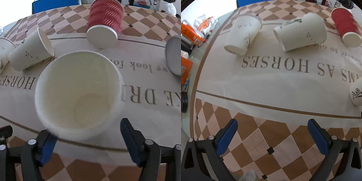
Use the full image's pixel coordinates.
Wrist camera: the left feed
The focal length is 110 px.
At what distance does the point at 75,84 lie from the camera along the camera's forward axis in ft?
0.44

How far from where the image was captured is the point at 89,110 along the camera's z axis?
0.512 feet

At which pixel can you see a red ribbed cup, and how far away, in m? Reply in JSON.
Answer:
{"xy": [105, 22], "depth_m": 0.175}

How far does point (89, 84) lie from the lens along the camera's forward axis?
13.8cm

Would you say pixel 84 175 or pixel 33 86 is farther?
pixel 33 86

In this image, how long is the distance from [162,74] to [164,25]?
0.754ft

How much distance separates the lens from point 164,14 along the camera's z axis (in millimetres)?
305

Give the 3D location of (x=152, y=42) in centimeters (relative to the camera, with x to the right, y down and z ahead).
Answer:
(15.6, -12.1, 22.7)

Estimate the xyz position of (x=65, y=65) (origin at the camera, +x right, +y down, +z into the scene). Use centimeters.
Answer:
(-2.6, -2.6, 11.1)

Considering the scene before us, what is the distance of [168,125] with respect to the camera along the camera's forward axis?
14.0cm

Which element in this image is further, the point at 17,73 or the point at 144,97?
the point at 17,73

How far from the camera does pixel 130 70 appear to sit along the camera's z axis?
0.20m

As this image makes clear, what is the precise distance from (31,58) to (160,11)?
7.261ft

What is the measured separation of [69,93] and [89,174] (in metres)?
0.12

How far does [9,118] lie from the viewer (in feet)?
0.58

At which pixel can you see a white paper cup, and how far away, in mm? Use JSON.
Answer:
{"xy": [78, 92], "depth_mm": 145}

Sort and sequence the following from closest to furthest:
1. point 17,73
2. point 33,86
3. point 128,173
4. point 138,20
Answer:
point 128,173 → point 33,86 → point 17,73 → point 138,20

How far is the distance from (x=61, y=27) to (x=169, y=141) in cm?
38.8

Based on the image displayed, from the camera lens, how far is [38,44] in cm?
17.7
